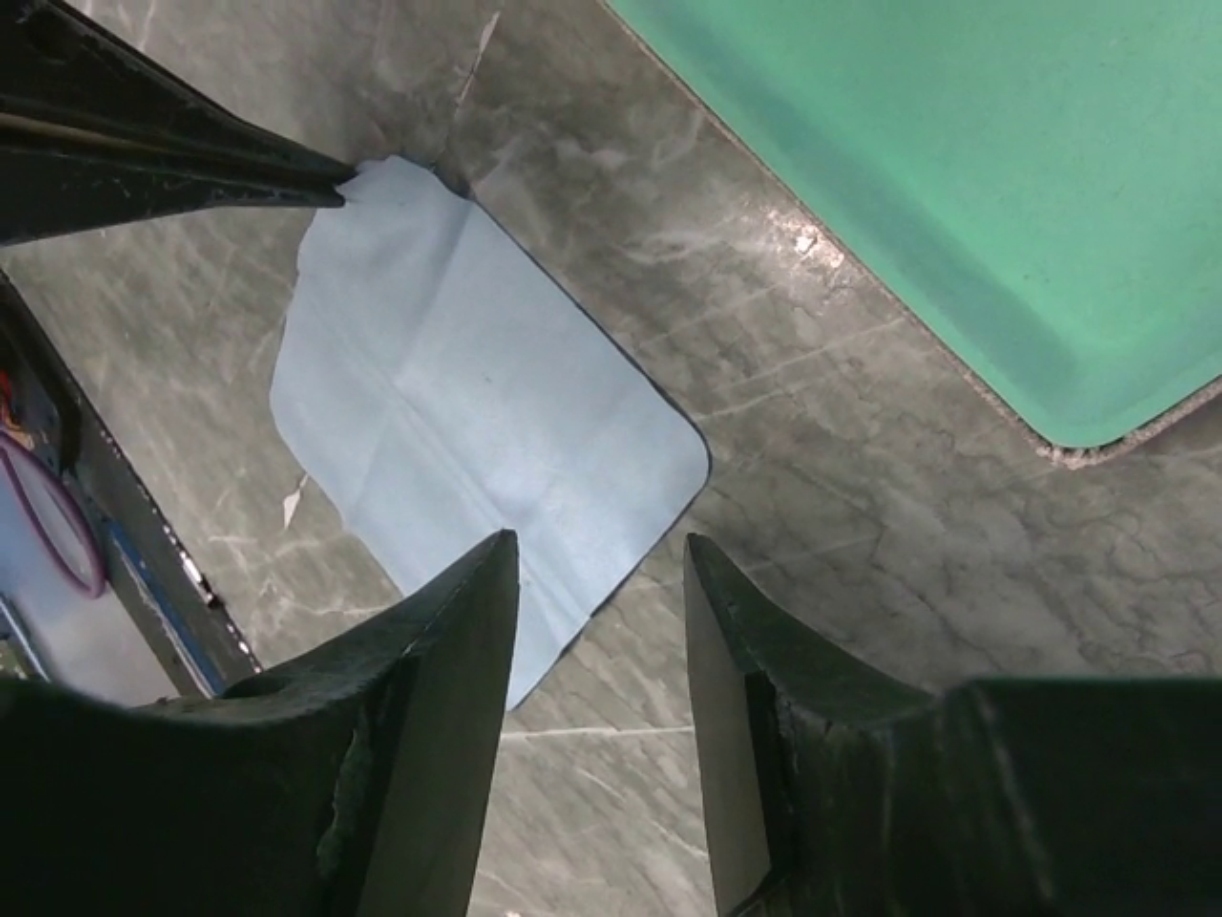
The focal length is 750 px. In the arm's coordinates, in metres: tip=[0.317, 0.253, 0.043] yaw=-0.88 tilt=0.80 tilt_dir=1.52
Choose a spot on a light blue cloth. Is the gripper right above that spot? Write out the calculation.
Light blue cloth: at (451, 400)
Going straight down, the gripper lands at: (678, 499)
Error right in the picture: about -0.074 m
Error up in the picture: about 0.011 m
Picture right, in the arm's axes = (cos(yaw), sin(yaw)) = (cos(-0.88), sin(-0.88)) = (0.637, -0.771)
Picture up, in the arm's axes = (-sin(yaw), cos(yaw)) = (0.771, 0.637)
Move = error right * picture right + error up * picture up = -0.074 * (0.637, -0.771) + 0.011 * (0.771, 0.637) = (-0.039, 0.064) m
Goal = tip + move = (0.317, 0.253) + (-0.039, 0.064) = (0.278, 0.317) m
Length of the move = sqrt((-0.039)^2 + 0.064^2) = 0.075 m
Lined up (within 0.02 m)? 0.075 >= 0.02, so no
